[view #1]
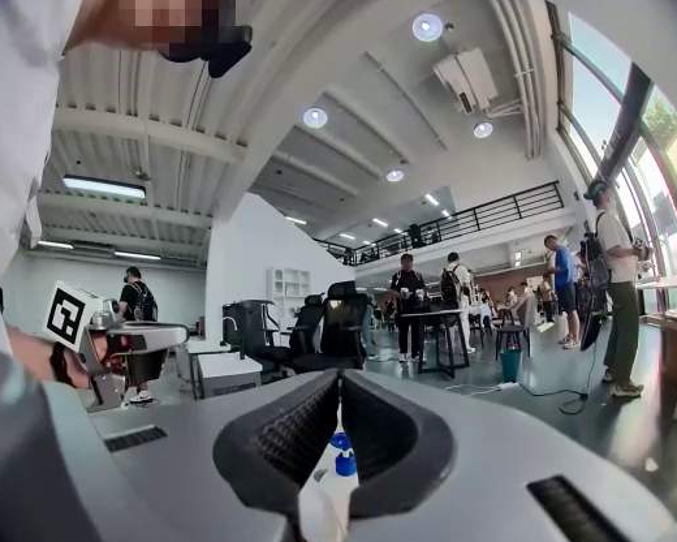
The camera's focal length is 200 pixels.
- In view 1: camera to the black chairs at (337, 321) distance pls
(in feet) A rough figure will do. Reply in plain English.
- 6 feet or so.
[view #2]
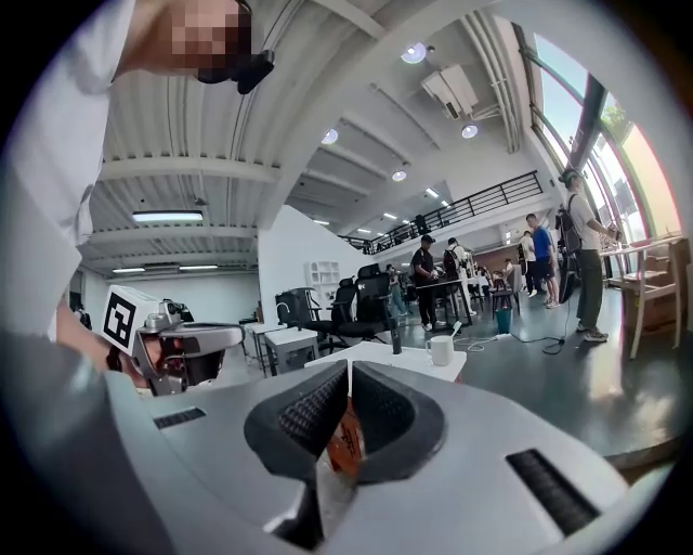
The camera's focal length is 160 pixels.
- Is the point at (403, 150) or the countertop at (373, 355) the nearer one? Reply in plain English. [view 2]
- Closer: the countertop at (373, 355)
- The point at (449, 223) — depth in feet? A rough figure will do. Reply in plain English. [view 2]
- That's 19 feet.
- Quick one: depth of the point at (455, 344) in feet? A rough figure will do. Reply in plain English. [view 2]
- It's 6 feet away.
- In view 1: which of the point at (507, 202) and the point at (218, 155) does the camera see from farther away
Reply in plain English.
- It's the point at (507, 202).
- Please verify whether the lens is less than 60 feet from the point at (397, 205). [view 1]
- yes
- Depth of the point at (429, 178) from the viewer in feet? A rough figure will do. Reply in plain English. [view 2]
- Depth: 20 feet.
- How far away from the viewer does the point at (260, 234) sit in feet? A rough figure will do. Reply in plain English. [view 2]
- Close to 10 feet.
